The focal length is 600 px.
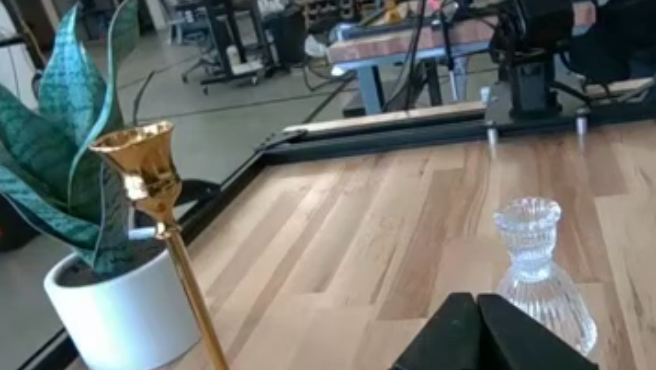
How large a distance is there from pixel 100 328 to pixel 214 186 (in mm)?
306

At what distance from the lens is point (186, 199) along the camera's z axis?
70.1 cm

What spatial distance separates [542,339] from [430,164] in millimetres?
620

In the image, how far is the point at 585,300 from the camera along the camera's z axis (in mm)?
377

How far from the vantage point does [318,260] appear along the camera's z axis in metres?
0.540

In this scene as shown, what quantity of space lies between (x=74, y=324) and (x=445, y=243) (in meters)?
0.288

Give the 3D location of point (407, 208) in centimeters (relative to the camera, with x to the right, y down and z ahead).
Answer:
(8.0, 2.4, 59.2)

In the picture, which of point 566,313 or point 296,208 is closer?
point 566,313

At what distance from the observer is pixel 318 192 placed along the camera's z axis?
70.0 cm

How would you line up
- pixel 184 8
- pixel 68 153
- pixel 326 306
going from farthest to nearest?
pixel 184 8 > pixel 326 306 > pixel 68 153

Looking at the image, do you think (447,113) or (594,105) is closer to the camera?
(594,105)

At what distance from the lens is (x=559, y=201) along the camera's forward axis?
0.520m

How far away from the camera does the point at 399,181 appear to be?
668 mm

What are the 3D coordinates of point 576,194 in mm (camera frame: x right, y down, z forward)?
(228, 7, 523)

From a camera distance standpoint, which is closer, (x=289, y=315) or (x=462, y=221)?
(x=289, y=315)

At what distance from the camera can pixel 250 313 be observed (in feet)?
1.590

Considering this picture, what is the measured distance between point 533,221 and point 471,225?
0.201 meters

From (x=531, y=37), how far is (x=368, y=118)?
0.898 feet

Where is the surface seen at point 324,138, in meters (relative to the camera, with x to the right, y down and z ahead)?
(-0.002, -0.065, 0.867)

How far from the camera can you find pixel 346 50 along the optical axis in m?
1.990

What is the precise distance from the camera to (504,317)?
3.53 inches

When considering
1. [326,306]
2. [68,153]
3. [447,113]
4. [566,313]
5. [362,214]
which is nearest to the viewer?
[566,313]

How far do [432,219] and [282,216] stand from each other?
7.18 inches
